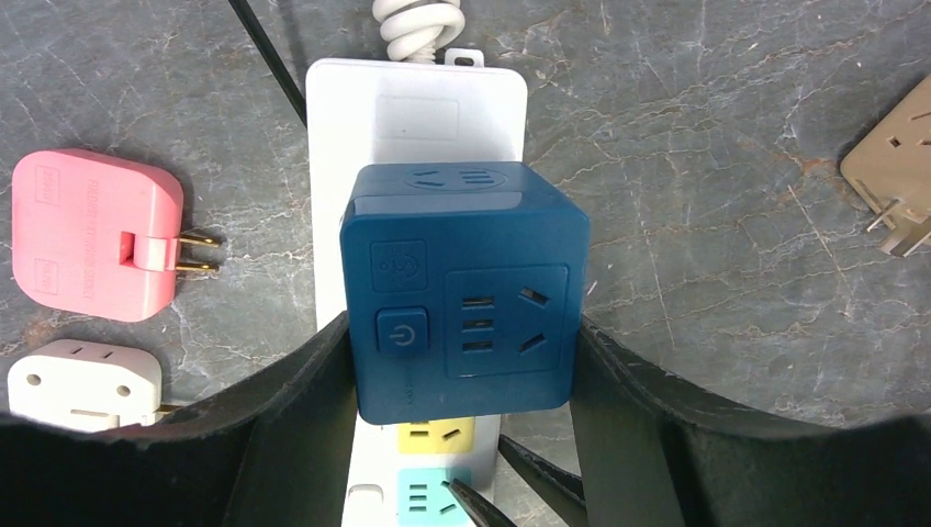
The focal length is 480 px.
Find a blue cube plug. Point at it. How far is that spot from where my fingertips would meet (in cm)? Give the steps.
Where the fingertips would meet: pixel (467, 324), depth ≈ 14.9 cm
Blue cube plug: pixel (463, 236), depth ≈ 10.9 cm
Ahead = object depth - fingertip depth = 10.9 - 14.9 = -4.0 cm
Right of the fingertips ≈ 0.0 cm
Down from the fingertips ≈ -2.5 cm
Total distance = √(ahead² + right² + down²) = √((-4.0)² + 0.0² + (-2.5)²) = 4.7 cm
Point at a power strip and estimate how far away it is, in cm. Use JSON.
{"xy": [395, 112], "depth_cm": 15.7}
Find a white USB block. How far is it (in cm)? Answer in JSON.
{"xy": [82, 384], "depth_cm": 20.4}
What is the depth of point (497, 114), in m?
0.159
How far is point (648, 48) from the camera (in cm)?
19.7
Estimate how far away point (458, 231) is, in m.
0.108
